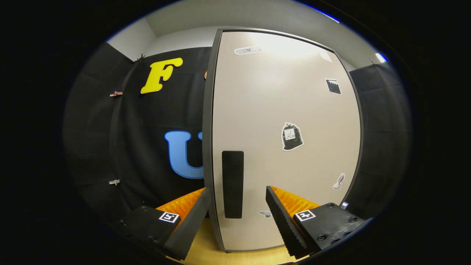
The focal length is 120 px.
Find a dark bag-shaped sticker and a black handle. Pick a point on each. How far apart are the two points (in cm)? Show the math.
Dark bag-shaped sticker: at (291, 138), depth ≈ 18.5 cm
Black handle: at (233, 156), depth ≈ 18.4 cm
Gap in the image plane ≈ 10.1 cm
Depth gap = 18.5 - 18.4 = 0.1 cm
Straight-line distance = √(gap in the image plane² + depth gap²) = √(10.1² + 0.1²) = 10.1 cm
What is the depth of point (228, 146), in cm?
18.4
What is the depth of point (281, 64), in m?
0.184
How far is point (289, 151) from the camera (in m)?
0.185
